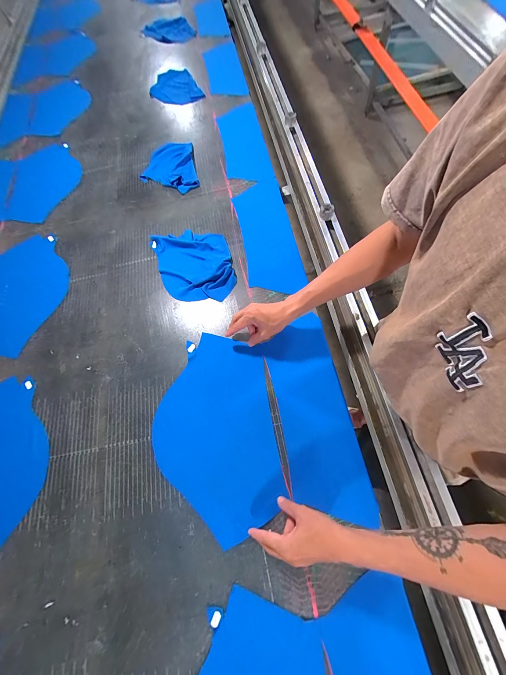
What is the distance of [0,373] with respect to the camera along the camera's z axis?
2.087 ft

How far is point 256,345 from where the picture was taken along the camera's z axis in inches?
24.53

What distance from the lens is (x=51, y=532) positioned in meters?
0.508

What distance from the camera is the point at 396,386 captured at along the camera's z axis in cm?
42.5

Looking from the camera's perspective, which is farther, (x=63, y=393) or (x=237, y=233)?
(x=237, y=233)

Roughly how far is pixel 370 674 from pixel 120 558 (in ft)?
1.484

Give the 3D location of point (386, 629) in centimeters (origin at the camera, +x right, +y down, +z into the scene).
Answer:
(21.7, 47.4, 42.0)

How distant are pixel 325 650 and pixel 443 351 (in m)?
0.515

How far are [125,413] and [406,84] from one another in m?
2.628

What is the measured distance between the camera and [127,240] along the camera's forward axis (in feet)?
2.593

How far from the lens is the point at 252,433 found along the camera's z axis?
0.566m

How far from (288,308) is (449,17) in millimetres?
1449

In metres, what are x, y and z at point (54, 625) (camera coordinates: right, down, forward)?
(-0.348, 0.504, 0.453)

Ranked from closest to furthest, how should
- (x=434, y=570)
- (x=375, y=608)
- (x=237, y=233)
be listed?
1. (x=434, y=570)
2. (x=375, y=608)
3. (x=237, y=233)

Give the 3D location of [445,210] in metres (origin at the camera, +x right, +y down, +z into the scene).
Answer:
(0.197, -0.130, 0.265)

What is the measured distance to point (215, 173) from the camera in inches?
35.11

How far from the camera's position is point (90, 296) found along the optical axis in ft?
2.359

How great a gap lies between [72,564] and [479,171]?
82.1 cm

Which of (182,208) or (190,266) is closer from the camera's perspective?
(190,266)

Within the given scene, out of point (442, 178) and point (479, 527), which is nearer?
point (442, 178)

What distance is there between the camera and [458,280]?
0.240 metres

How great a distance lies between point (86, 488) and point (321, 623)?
497 mm

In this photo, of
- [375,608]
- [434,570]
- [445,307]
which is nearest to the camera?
[445,307]
